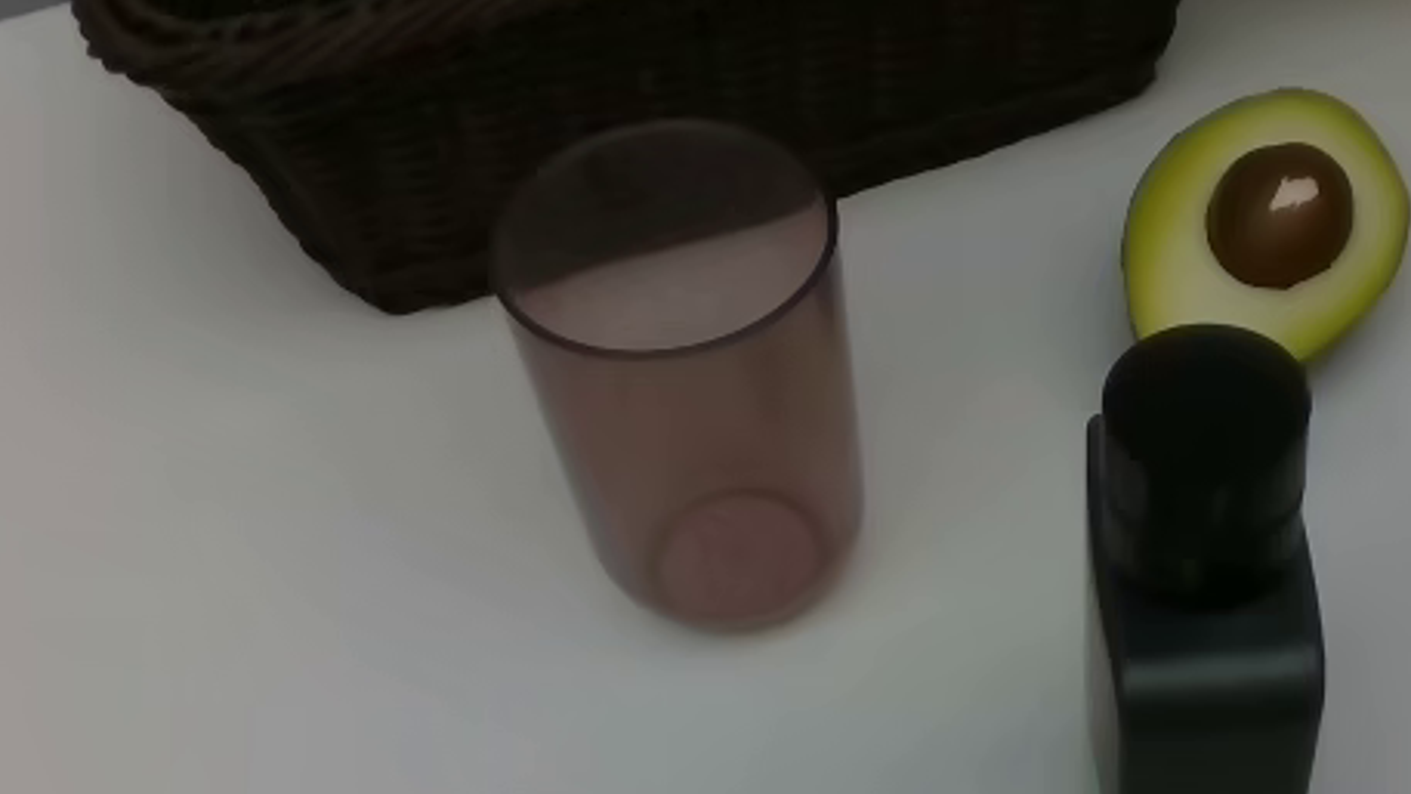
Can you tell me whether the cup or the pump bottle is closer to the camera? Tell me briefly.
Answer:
The pump bottle is the nearer one.
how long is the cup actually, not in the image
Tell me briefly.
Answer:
About 11.1 centimetres, I think.
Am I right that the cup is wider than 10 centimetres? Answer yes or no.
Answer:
No.
